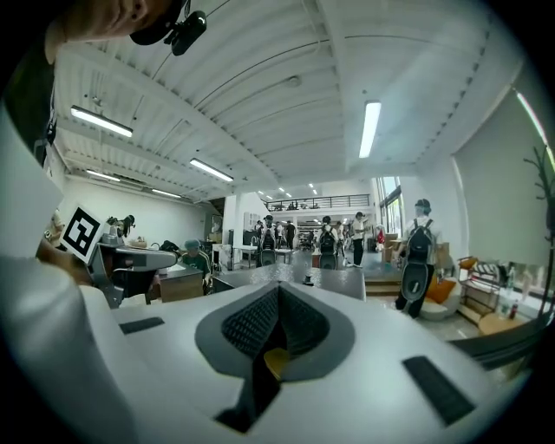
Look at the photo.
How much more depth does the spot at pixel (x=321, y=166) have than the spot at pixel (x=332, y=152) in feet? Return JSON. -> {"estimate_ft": 2}
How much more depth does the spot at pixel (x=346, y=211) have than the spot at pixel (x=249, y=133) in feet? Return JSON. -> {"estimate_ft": 7}
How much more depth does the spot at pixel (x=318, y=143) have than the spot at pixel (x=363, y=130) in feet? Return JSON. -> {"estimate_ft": 3}
